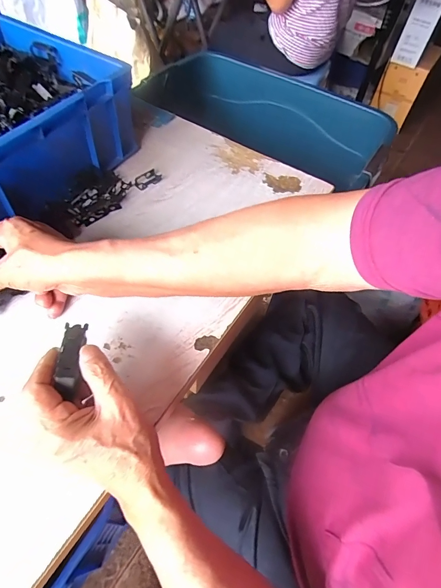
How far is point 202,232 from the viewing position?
1.025 ft

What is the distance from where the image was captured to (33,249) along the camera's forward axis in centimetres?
32.8

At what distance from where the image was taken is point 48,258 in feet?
1.074

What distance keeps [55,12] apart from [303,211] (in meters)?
2.000

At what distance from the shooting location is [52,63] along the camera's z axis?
53.7cm

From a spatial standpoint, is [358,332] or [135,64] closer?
[358,332]

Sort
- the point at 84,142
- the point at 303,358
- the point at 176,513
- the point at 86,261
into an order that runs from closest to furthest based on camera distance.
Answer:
the point at 176,513
the point at 86,261
the point at 84,142
the point at 303,358

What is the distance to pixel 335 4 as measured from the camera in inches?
47.94

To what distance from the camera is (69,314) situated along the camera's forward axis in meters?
0.403

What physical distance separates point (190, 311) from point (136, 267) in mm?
118

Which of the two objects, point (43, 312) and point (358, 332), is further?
point (358, 332)

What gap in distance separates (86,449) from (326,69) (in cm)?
173.4

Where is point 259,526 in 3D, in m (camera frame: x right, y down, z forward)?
(0.048, 0.291, 0.448)

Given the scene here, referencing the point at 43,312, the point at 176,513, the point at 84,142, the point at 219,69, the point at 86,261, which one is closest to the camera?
the point at 176,513

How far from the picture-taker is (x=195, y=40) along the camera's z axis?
2.210 metres

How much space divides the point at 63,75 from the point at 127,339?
1.434 ft

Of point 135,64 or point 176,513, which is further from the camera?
point 135,64

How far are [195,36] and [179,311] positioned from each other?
238.0 centimetres

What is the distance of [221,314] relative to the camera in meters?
0.422

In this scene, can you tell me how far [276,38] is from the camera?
52.30 inches

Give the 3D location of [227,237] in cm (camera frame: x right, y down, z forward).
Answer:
(0.6, -4.8, 30.5)

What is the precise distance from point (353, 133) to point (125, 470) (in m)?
0.883

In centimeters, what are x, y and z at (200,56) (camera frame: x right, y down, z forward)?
(-5.1, -61.5, 92.8)
